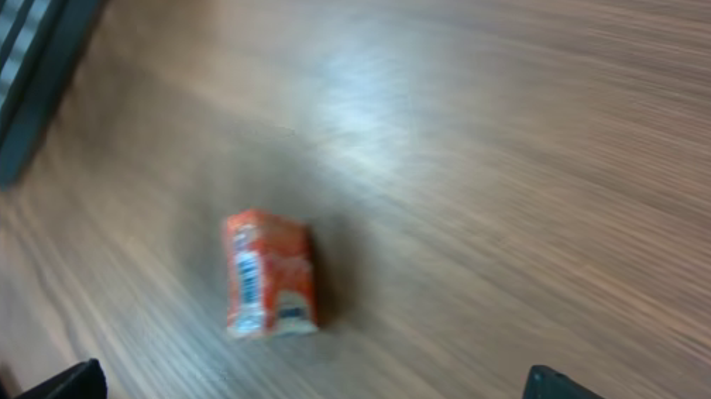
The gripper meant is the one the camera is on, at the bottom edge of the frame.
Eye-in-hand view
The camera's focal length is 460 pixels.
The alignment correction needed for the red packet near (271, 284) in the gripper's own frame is 0.025 metres to the left and 0.071 metres down.
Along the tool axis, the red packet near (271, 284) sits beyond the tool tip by 0.150 metres.
